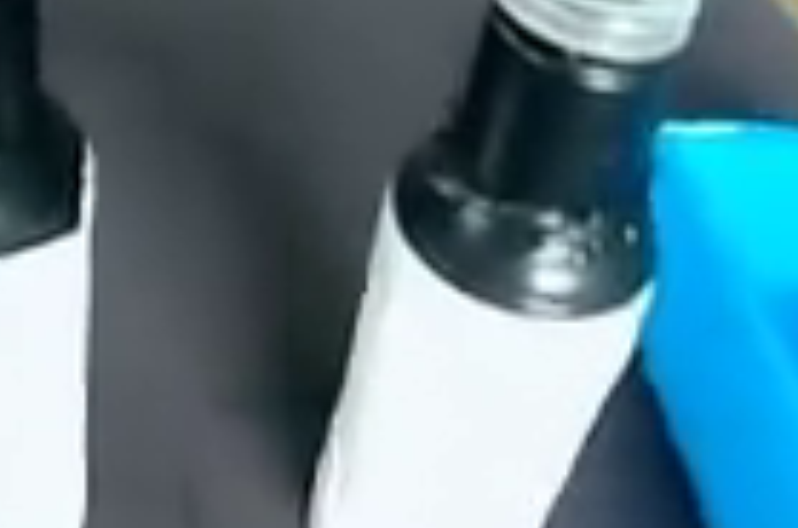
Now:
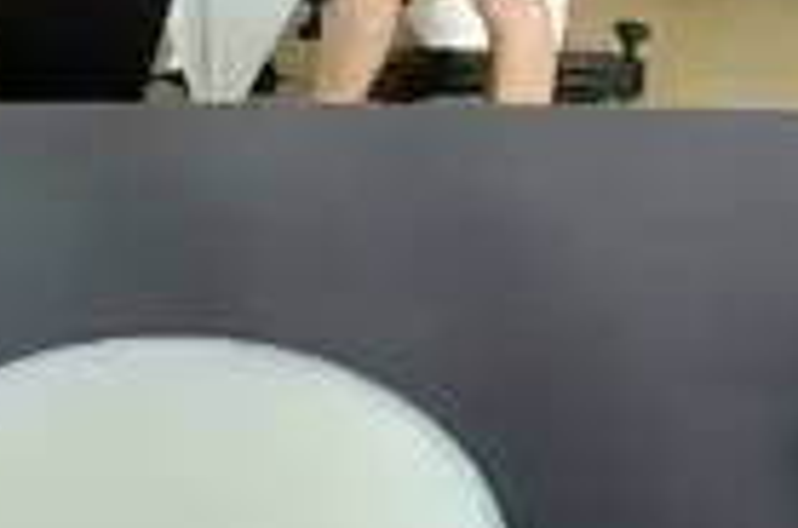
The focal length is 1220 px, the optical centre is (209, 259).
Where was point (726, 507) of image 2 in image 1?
[404, 84]
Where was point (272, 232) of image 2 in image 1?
out of view
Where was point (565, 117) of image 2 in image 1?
out of view
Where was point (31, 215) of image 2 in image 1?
out of view
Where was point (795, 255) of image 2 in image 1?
out of view
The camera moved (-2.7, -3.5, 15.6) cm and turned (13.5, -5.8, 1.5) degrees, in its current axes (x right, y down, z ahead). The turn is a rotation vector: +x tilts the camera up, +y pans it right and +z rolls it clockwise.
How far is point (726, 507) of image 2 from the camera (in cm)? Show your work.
Same point in image 1: (404, 84)
Lens distortion: too large to triangulate
Depth by eye ≈ 35.4 cm
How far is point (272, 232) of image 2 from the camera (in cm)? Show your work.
Same point in image 1: out of view, so can't triangulate
Depth by eye ≈ 51.1 cm
